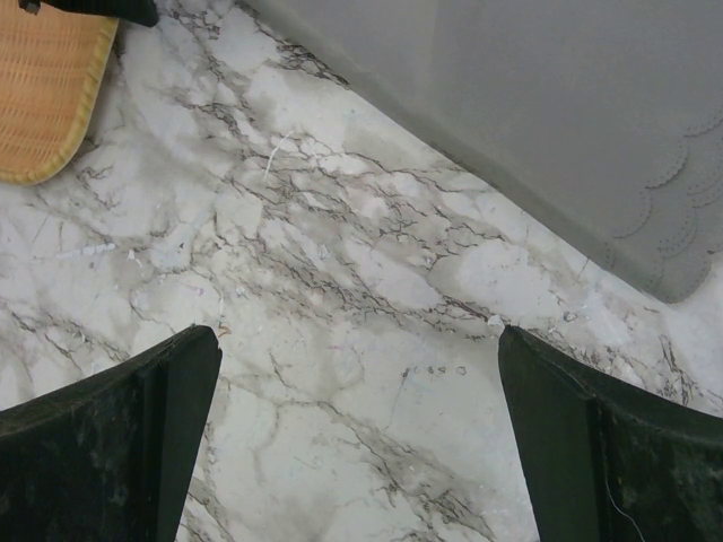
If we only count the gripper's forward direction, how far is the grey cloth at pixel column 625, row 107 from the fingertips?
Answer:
Around 17.5 centimetres forward.
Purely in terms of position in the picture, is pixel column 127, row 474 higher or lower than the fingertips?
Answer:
In the picture, pixel column 127, row 474 appears lower than the fingertips.
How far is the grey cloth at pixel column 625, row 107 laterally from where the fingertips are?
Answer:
Best guess: 15.2 centimetres to the right.
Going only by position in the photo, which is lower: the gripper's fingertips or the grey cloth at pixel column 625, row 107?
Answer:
In the photo, the gripper's fingertips appear lower than the grey cloth at pixel column 625, row 107.
